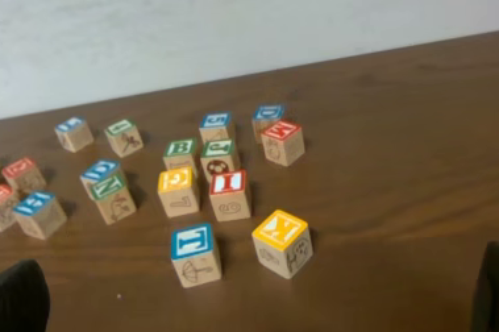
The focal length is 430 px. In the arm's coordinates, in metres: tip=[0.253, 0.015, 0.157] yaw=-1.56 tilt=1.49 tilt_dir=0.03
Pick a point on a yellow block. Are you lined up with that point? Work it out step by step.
Yellow block: at (283, 227)
Where the gripper would land if lowered vertically: below the picture
Offset right in the picture ≈ -0.004 m
Offset up in the picture ≈ 0.168 m
Picture right, in the arm's axes = (cos(yaw), sin(yaw)) = (cos(-1.56), sin(-1.56)) = (0.011, -1.000)
Picture up, in the arm's axes = (-sin(yaw), cos(yaw)) = (1.000, 0.011)
Move = offset right × picture right + offset up × picture up = -0.004 × (0.011, -1.000) + 0.168 × (1.000, 0.011) = (0.168, 0.006) m
Goal = tip + move = (0.253, 0.015) + (0.168, 0.006) = (0.421, 0.021) m
Distance to move = √(0.168² + 0.006²) = 0.168 m
Lined up (within 0.02 m)? 0.168 ≥ 0.02, so no
